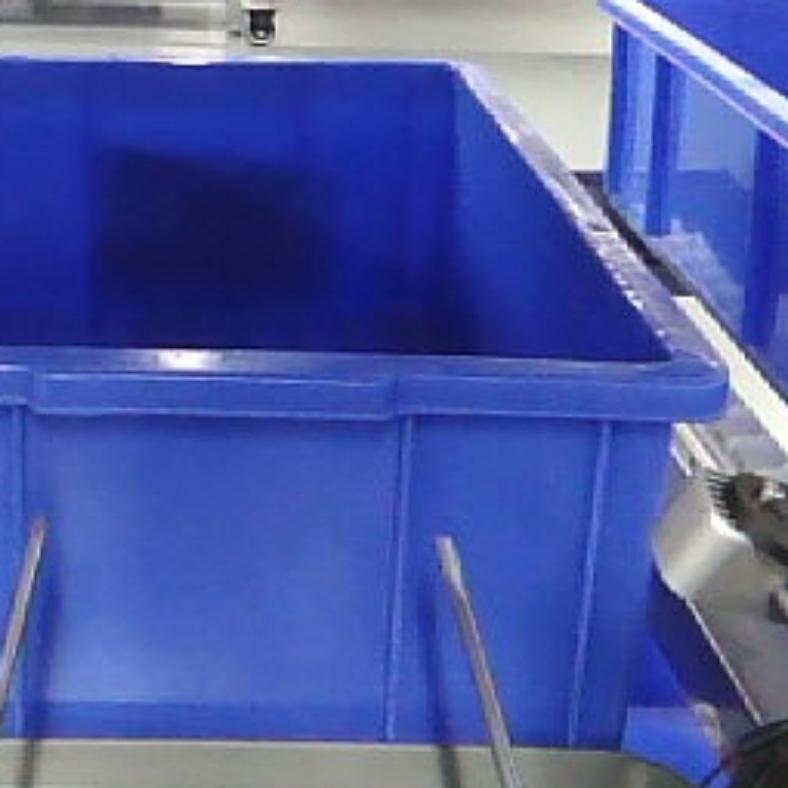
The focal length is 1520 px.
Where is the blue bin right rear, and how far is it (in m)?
(746, 156), 0.928 m
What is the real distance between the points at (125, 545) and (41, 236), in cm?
45.0
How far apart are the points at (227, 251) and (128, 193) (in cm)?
7.5
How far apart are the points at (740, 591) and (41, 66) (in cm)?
66.7
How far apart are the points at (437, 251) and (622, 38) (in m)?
0.274
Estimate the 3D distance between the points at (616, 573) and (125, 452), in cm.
18.3
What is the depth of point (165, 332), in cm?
98.2
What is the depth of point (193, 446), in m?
0.538
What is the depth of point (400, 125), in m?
0.957
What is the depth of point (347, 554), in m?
0.548
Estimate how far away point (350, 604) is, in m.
0.557
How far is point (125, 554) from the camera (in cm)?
55.1
